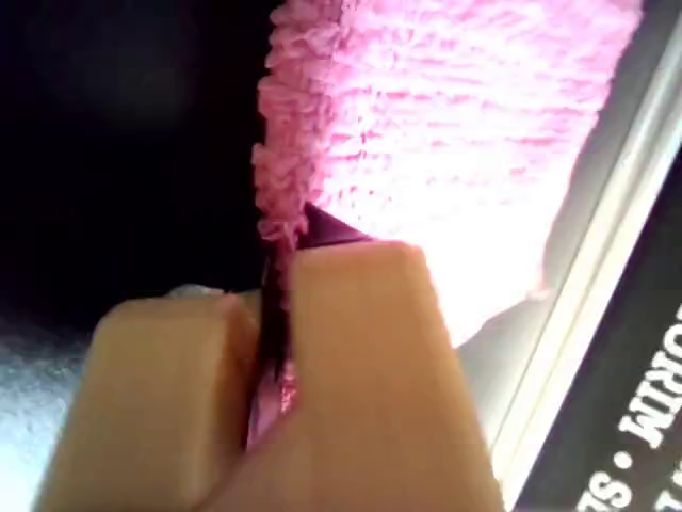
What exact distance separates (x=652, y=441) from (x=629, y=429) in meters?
0.016

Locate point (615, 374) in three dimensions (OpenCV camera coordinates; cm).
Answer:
(19.5, 7.1, 39.6)

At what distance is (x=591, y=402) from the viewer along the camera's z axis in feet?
1.345

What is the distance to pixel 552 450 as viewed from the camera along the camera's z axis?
43.6 cm

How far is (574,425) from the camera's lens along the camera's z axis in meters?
0.421

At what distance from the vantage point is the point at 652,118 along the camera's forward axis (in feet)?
0.911

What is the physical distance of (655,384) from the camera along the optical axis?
0.381 meters

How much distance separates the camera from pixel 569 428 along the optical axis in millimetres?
424

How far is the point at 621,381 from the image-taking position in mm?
394

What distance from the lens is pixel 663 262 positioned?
36.3 centimetres

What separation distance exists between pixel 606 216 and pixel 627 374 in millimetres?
153

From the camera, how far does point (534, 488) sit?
45.1 cm

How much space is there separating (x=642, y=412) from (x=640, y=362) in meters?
0.038

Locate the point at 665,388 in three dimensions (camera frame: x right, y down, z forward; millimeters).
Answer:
(221, 77, 377)

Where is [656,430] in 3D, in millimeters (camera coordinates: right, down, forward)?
(220, 109, 386)

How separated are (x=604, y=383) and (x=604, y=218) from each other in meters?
0.161

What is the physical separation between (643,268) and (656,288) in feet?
0.053
